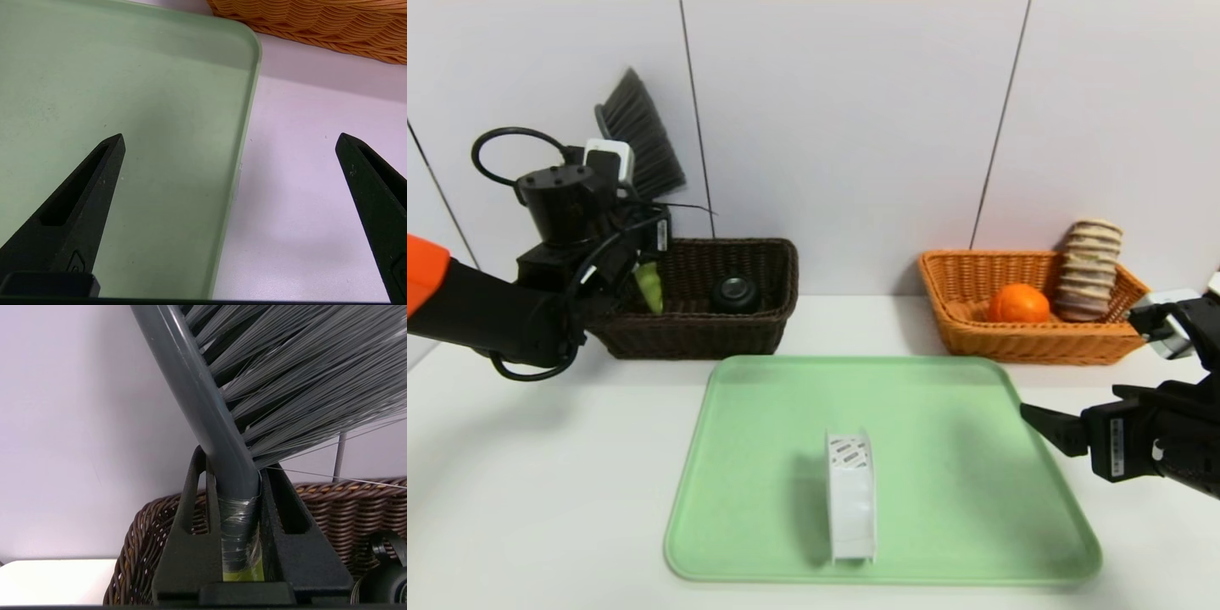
Seen from the camera, point 163,519 lies at a depth of 23.7 centimetres.
From the viewpoint of this photo, point 93,597 is 29.5 centimetres away.
The distance between the camera and point 388,524 comes out to 21.8 centimetres.
The camera sees point 0,434 at a depth of 22.8 centimetres.
